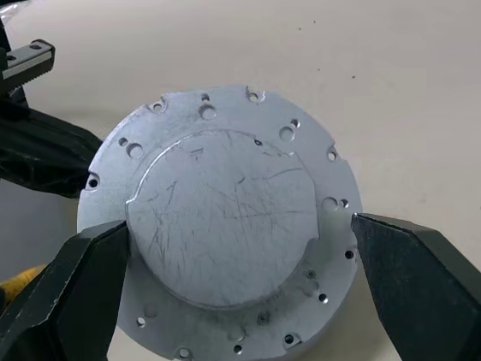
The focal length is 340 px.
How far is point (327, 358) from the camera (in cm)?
12.1
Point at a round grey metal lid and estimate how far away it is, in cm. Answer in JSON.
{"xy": [233, 189], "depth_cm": 9.7}
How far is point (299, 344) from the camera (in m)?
0.097
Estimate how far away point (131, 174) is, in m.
0.103
